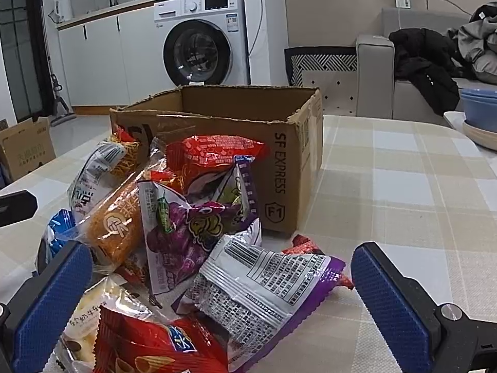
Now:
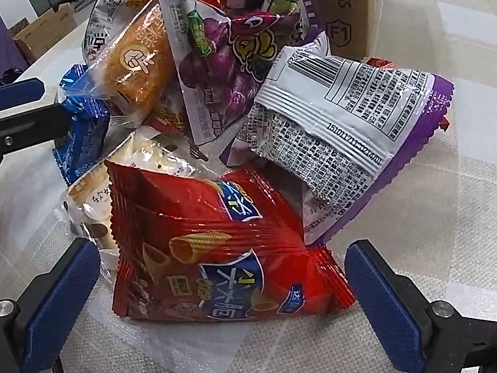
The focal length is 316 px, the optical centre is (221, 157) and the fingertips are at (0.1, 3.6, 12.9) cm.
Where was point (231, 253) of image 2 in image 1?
[174, 370]
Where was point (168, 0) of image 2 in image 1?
[144, 186]
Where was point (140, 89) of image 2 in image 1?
[115, 248]
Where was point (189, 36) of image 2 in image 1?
[157, 215]
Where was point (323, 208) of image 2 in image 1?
[240, 348]
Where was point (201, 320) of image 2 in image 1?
out of view
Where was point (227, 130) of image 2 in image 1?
[178, 286]
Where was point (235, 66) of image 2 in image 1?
[188, 240]
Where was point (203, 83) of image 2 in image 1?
[163, 250]
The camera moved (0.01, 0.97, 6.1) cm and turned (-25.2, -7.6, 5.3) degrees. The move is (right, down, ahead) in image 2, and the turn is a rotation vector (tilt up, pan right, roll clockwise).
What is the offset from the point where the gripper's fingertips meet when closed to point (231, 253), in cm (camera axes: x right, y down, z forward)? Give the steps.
Match in image 1: (174, 370)
Lens distortion: too large to triangulate
Estimated depth ≈ 9.9 cm
Right of the camera = (x - centre x) * depth / focal length = (231 - 221) * 9.9 / 316 = 0.3 cm
Down from the camera = (y - centre y) * depth / focal length = (253 - 157) * 9.9 / 316 = 3.0 cm
From the fingertips = (right, down, depth) - fingertips = (0.3, 3.0, 9.9) - (0.1, 3.6, 12.9) = (0.2, -0.6, -3.0) cm
Would closing now pinch that exact spot? maybe
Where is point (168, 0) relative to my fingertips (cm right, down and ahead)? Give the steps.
Match in image 1: (144, 186)
Lens distortion: too large to triangulate
Estimated depth ≈ 14.5 cm
Right of the camera ≈ -2.7 cm
Down from the camera ≈ -8.0 cm
From the fingertips = (right, down, depth) - fingertips = (-2.7, -8.0, 14.5) - (0.1, 3.6, 12.9) = (-2.8, -11.6, 1.6) cm
Would closing now pinch that exact spot? no
